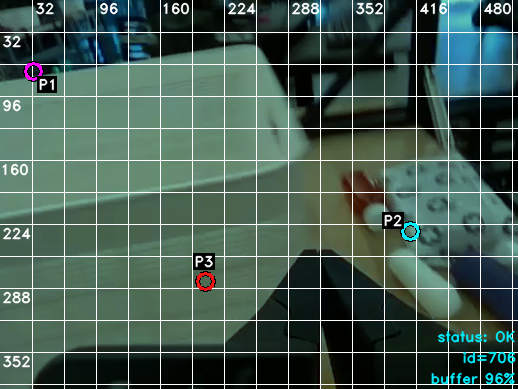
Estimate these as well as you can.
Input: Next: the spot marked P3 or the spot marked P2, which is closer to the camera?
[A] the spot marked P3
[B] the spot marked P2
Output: A
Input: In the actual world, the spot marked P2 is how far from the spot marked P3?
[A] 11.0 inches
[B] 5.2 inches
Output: A
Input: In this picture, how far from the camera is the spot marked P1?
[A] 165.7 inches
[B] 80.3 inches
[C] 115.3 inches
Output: A
